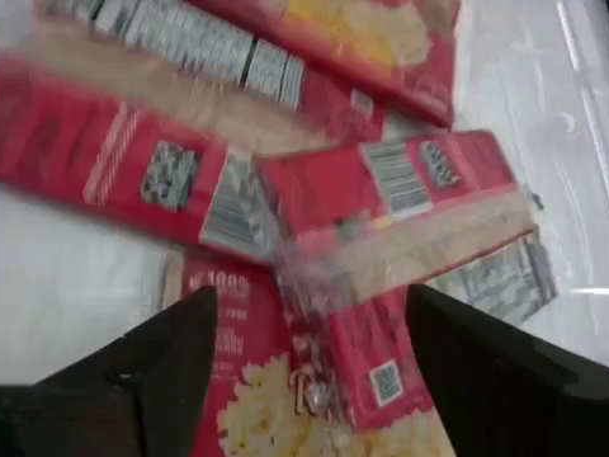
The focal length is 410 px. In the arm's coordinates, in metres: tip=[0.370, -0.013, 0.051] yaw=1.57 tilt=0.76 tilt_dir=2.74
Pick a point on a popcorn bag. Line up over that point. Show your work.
Popcorn bag: pixel (379, 42)
Where the gripper would land: (259, 317)
Offset right in the image ≈ 0.064 m
Offset up in the image ≈ 0.142 m
Image right, in the arm's axes = (cos(yaw), sin(yaw)) = (cos(1.57), sin(1.57)) = (0.001, 1.000)
Image up, in the arm's axes = (-sin(yaw), cos(yaw)) = (-1.000, 0.001)
Move = offset right × image right + offset up × image up = 0.064 × (0.001, 1.000) + 0.142 × (-1.000, 0.001) = (-0.142, 0.064) m
Target = tip + move = (0.370, -0.013) + (-0.142, 0.064) = (0.228, 0.051) m
Distance to move = √((-0.142)² + 0.064²) = 0.156 m
Lined up to begin with (within 0.02 m)? 0.156 ≥ 0.02, so no
